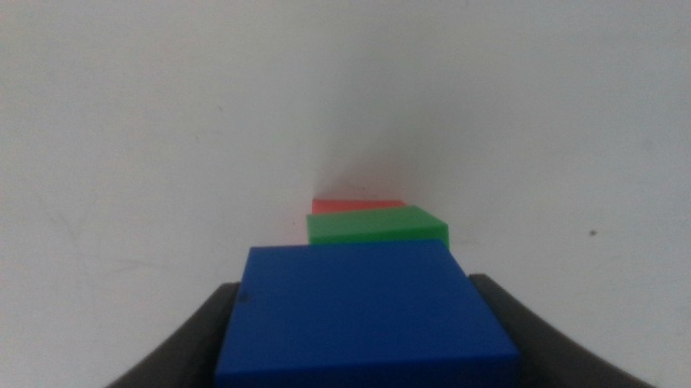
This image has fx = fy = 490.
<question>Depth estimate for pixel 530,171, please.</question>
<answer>Around 27.3 centimeters.</answer>
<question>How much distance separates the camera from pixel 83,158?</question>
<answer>Around 25.1 centimeters.</answer>
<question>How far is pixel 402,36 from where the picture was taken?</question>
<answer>Around 25.9 centimeters.</answer>
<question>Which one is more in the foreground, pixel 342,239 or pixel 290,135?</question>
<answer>Pixel 342,239.</answer>
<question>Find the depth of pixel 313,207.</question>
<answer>Around 26.1 centimeters.</answer>
